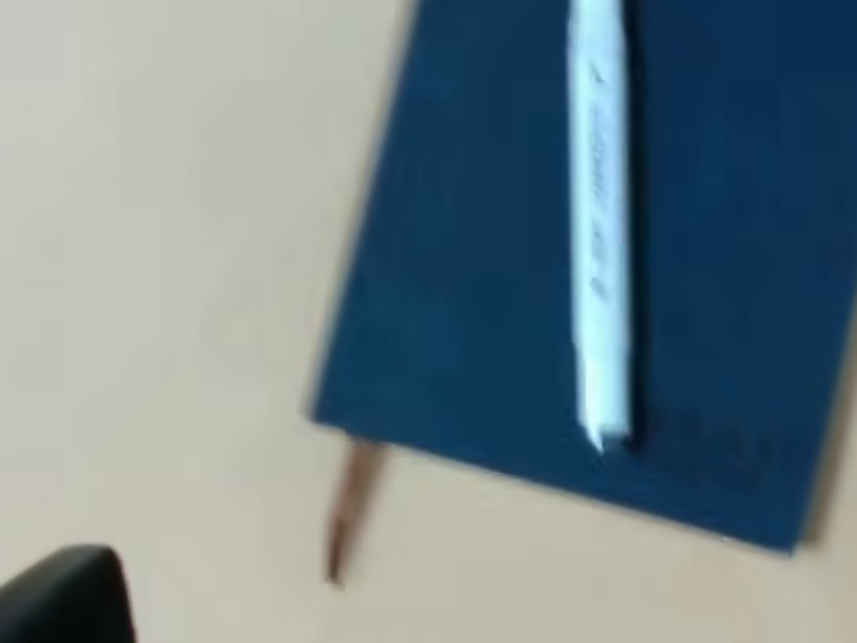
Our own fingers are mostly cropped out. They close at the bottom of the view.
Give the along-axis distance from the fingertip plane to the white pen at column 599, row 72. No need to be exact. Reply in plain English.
248 mm.
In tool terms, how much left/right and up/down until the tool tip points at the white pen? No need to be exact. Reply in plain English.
The move is 3 mm to the left and 2 mm up.
